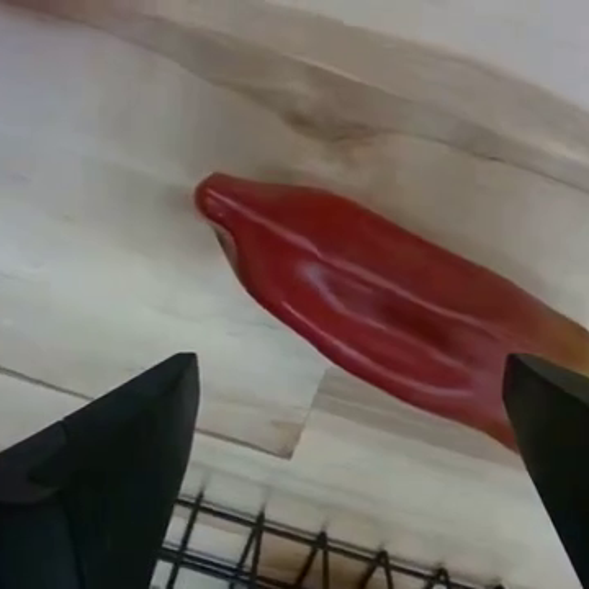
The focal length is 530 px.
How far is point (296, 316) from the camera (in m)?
0.144
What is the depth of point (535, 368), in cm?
9.6
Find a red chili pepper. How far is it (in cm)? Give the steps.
Location: (409, 316)
Edge pixels: (357, 375), (425, 241)
Size in the image = √((425 − 357)² + (375 − 241)²) = 150 px
True size ≈ 4.2 cm
Depth = focal length × true size / size in the image = 530 × 4.2 / 150 = 14.8 cm
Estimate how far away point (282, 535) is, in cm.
20.6
